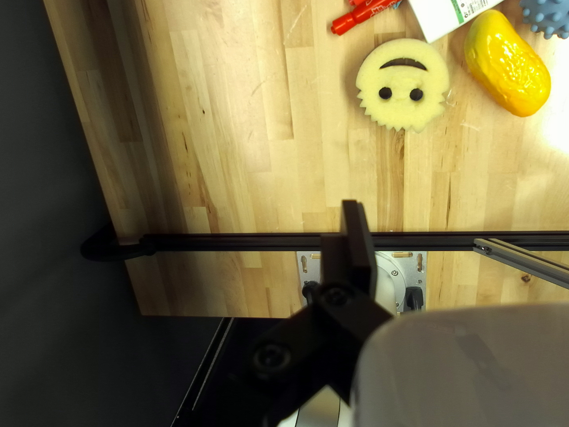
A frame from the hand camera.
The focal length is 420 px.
> Judging by the image, how wide do you think the smiley sponge located at <402, 76> is?
9.6 cm.
> How far does the camera sit from the shiny yellow mango located at <508, 68>?
43.7 cm.
> length the shiny yellow mango located at <508, 68> please
11.4 cm.
> Given the blue spiky ball located at <552, 21> and the smiley sponge located at <402, 76>, return the one farther from the camera.
The smiley sponge.
> Between the smiley sponge located at <402, 76> and the blue spiky ball located at <552, 21>, how far is it?
14.8 cm.
